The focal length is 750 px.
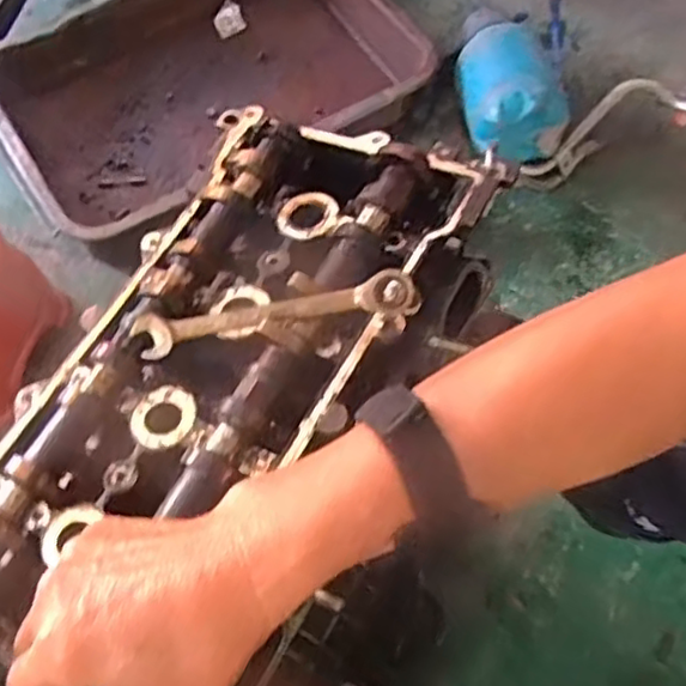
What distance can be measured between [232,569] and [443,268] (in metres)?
0.286

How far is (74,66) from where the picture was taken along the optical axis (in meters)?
1.260

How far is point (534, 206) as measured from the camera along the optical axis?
46.93 inches

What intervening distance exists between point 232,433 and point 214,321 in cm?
7.8

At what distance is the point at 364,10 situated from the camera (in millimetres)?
1276

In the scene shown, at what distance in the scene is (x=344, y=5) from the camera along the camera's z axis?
1.296 metres

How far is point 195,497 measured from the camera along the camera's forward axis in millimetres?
398

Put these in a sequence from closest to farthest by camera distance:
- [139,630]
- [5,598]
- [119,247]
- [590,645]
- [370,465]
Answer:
[139,630]
[370,465]
[5,598]
[590,645]
[119,247]

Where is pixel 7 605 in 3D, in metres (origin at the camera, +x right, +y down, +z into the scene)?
(-0.185, 0.145, 0.384)

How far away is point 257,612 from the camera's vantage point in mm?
275

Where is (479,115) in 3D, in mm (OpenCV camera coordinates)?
(180, -310, 1110)

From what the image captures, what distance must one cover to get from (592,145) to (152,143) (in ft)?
2.361

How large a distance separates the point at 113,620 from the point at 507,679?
739mm

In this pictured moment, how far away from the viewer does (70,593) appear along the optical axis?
275 mm

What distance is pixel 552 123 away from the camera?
1.147 metres

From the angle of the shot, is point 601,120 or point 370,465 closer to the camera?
point 370,465

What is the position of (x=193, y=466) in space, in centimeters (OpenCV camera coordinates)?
(-8.3, 6.8, 40.2)

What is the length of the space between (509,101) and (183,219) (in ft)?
2.264

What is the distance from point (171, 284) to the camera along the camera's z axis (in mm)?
474

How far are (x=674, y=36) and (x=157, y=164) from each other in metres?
0.907

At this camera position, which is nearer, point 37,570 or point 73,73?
point 37,570

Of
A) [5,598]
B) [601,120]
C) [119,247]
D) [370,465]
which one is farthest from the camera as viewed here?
[601,120]

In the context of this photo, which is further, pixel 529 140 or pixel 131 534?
pixel 529 140
